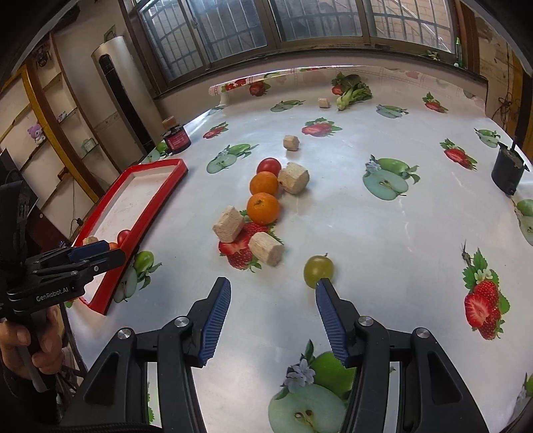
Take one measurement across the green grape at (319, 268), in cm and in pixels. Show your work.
Real size ≈ 2.6 cm
Opposite edges: (303, 277), (332, 262)
Apparent size = sqrt((332 - 303)^2 + (277 - 262)^2) = 33 px
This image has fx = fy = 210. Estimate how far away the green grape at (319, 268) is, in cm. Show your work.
Distance from the camera = focal length * real size / apparent size = 210 * 2.6 / 33 = 16.5 cm
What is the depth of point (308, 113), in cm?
40.5
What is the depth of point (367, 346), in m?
0.061
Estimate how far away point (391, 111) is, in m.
0.347
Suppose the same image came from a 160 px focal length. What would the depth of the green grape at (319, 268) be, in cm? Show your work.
Distance from the camera = focal length * real size / apparent size = 160 * 2.6 / 33 = 12.6 cm
